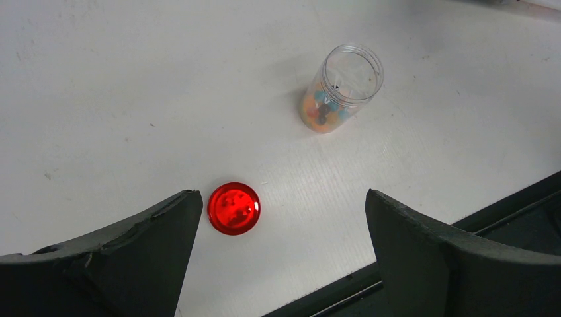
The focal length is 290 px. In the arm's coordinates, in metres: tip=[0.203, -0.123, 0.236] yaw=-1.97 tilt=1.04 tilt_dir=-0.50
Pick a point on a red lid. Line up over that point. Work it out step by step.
Red lid: at (234, 206)
Where the gripper would land: (255, 202)
Offset right in the image ≈ -0.027 m
Offset up in the image ≈ -0.006 m
Image right, in the arm's axes = (cos(yaw), sin(yaw)) = (cos(-1.97), sin(-1.97)) = (-0.389, -0.921)
Image up, in the arm's axes = (-sin(yaw), cos(yaw)) = (0.921, -0.389)
Move = offset right * image right + offset up * image up = -0.027 * (-0.389, -0.921) + (-0.006) * (0.921, -0.389) = (0.005, 0.027) m
New position = tip + move = (0.203, -0.123) + (0.005, 0.027) = (0.208, -0.096) m
Length of the move = sqrt(0.005^2 + 0.027^2) = 0.027 m
Already lined up (within 0.02 m)? 0.027 >= 0.02, so no
